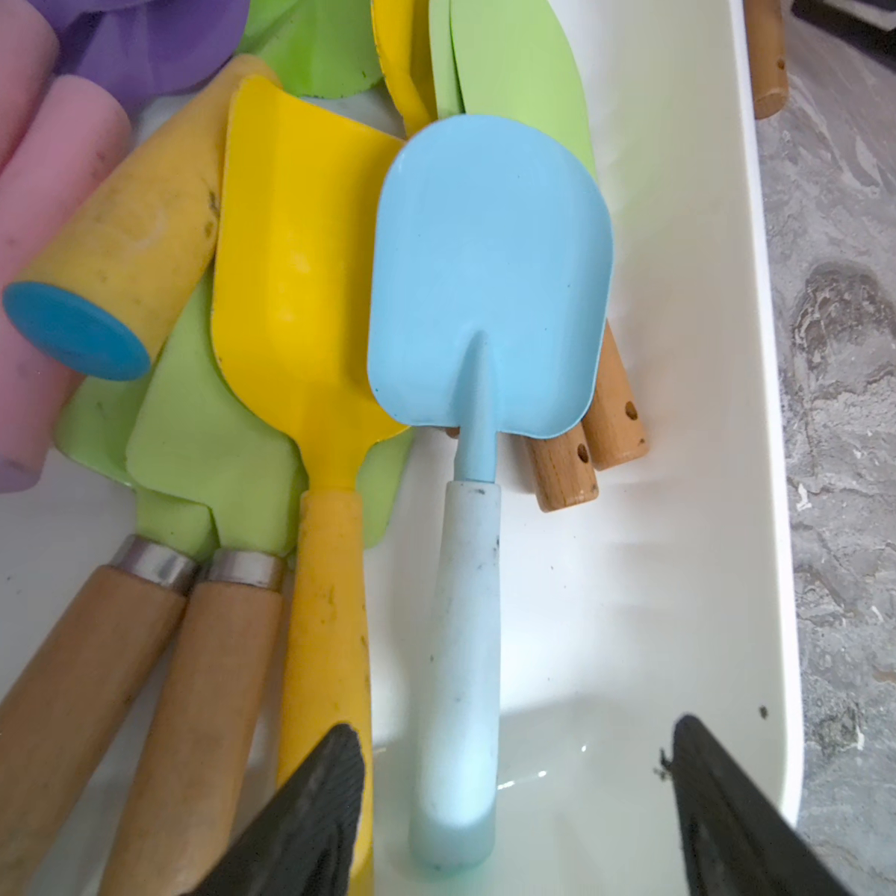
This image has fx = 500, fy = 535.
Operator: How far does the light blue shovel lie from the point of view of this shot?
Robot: 14.3 cm
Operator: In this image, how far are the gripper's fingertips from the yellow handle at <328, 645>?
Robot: 5.9 cm
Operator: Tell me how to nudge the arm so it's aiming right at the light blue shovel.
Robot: left by 0.7 cm, then up by 7.9 cm
